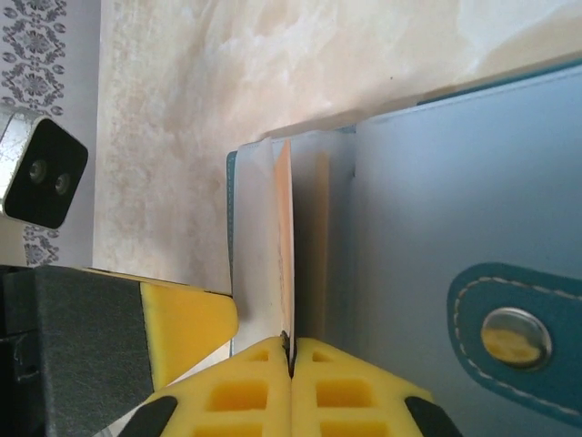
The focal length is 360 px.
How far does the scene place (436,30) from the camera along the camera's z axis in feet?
0.313

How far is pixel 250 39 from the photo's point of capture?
17.1 centimetres

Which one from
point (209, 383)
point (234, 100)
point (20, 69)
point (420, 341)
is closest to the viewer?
point (209, 383)

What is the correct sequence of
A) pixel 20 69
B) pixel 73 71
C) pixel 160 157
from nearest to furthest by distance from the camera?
pixel 160 157, pixel 20 69, pixel 73 71

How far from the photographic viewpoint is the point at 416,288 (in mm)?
96

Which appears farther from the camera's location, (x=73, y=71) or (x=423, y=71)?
(x=73, y=71)

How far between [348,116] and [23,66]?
568mm

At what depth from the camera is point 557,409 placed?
7.1 cm

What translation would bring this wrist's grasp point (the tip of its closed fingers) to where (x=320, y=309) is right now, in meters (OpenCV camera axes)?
(0.010, -0.004, 0.033)

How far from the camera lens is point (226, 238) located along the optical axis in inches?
7.35

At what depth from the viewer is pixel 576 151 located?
0.069 meters

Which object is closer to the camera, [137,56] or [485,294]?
[485,294]

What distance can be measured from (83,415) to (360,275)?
9.6 centimetres

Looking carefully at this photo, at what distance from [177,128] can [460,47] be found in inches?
7.77

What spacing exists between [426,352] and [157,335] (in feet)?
0.270

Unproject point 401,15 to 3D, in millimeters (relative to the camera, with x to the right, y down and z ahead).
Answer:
(33, -61, 104)

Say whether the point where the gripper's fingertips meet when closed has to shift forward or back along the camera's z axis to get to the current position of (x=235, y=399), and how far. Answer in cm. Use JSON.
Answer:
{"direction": "back", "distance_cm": 2.2}

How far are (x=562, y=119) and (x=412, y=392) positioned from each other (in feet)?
0.202

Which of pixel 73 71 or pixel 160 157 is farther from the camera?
pixel 73 71

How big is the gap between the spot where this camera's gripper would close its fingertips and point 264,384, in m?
0.026

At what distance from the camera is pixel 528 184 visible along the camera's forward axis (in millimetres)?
75

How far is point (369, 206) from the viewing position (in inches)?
4.32

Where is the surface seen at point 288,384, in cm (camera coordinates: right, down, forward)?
(0.0, 3.1, 6.8)

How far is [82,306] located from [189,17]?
200mm

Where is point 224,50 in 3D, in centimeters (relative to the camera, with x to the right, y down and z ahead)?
(-3.6, -9.3, 19.3)

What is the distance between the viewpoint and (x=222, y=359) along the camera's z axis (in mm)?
189

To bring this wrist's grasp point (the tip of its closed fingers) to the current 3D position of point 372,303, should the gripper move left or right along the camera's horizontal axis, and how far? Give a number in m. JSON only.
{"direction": "right", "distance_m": 0.024}
